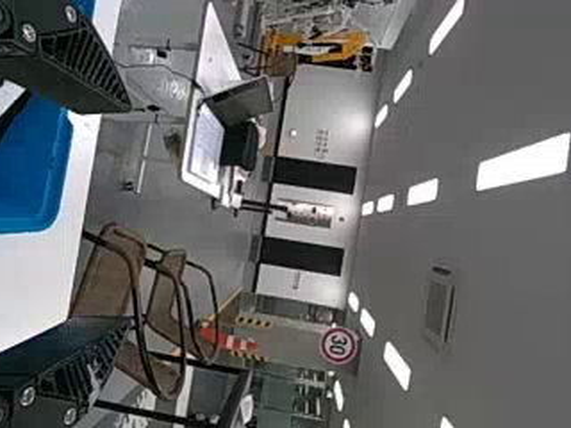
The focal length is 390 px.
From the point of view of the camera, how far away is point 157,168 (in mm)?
2866

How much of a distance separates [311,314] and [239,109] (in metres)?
9.205

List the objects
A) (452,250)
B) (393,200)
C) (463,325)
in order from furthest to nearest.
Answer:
(393,200) → (452,250) → (463,325)

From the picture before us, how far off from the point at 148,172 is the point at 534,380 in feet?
9.685

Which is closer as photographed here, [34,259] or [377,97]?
[34,259]

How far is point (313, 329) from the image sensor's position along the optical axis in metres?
8.079

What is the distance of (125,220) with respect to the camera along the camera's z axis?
7.977ft

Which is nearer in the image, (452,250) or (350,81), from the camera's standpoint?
(452,250)

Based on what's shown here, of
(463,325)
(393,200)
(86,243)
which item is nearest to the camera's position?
(86,243)

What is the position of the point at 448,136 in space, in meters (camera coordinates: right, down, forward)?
(2.001, -0.957, 4.828)

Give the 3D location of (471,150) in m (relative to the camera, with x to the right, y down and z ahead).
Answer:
(1.941, -0.664, 4.106)

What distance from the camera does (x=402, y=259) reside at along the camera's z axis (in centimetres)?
594.8

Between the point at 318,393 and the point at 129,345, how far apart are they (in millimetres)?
9984

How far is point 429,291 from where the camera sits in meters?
4.562

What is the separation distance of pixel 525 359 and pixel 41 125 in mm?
3192

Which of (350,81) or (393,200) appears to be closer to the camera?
(393,200)

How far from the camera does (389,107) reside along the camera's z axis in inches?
336.88

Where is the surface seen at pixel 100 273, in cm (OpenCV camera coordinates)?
(-65.1, 21.1, 133.6)

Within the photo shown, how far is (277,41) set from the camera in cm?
648.7

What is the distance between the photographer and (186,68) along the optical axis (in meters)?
3.174

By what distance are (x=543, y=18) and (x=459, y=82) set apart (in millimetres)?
1591

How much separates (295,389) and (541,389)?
343.54 inches

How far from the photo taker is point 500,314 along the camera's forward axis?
10.195 ft
